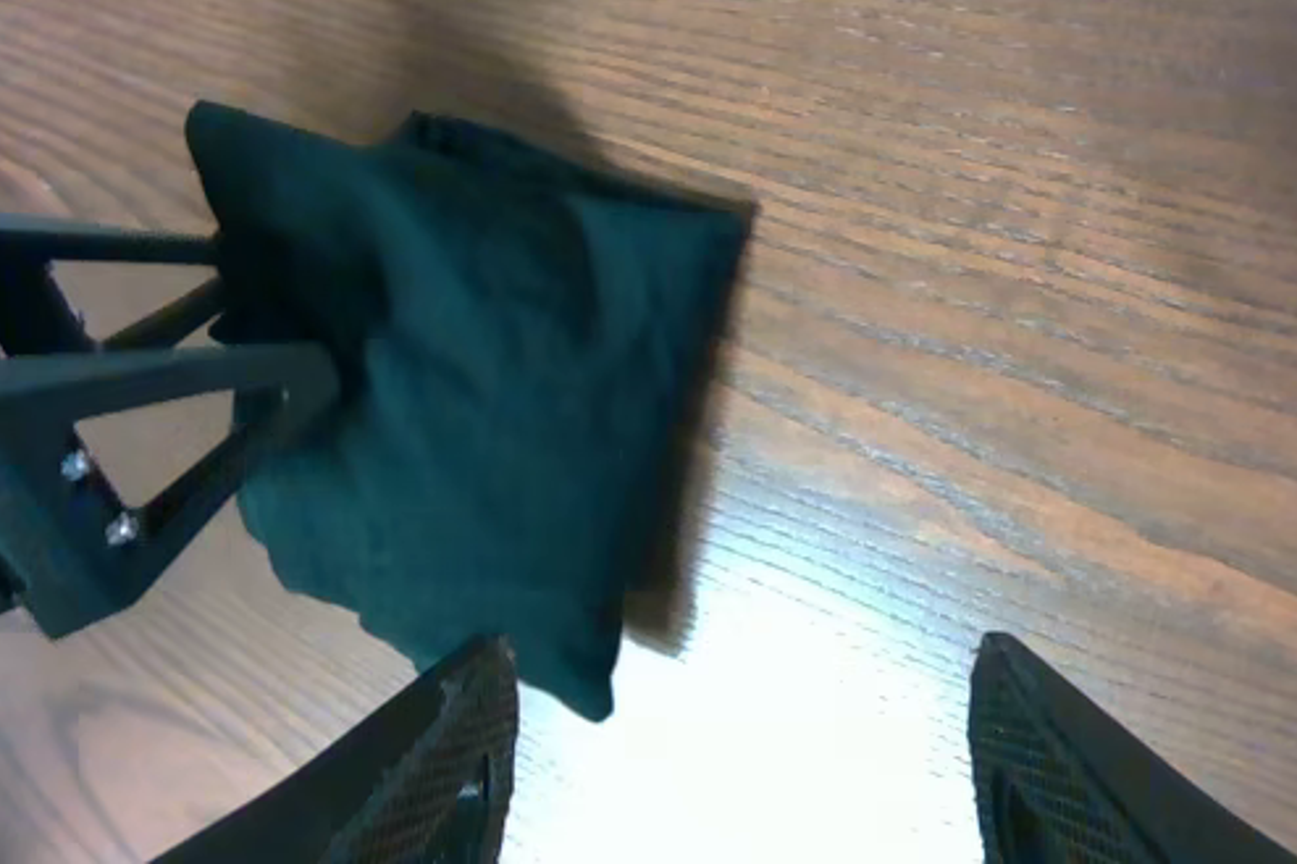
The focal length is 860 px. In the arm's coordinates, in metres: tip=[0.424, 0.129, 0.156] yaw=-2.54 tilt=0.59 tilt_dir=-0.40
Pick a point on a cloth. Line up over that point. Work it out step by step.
Cloth: at (508, 284)
Spot straight below the gripper: (938, 541)
Gap right in the image ≈ -0.119 m
Gap up in the image ≈ 0.074 m
Image right, in the arm's axes = (cos(yaw), sin(yaw)) = (cos(-2.54), sin(-2.54)) = (-0.824, -0.566)
Image up, in the arm's axes = (-sin(yaw), cos(yaw)) = (0.566, -0.824)
Move = gap right * image right + gap up * image up = -0.119 * (-0.824, -0.566) + 0.074 * (0.566, -0.824) = (0.140, 0.006) m
Target = tip + move = (0.424, 0.129) + (0.140, 0.006) = (0.564, 0.135) m
Length of the move = sqrt(0.140^2 + 0.006^2) = 0.140 m
Lined up to begin with (within 0.02 m)? 0.140 >= 0.02, so no
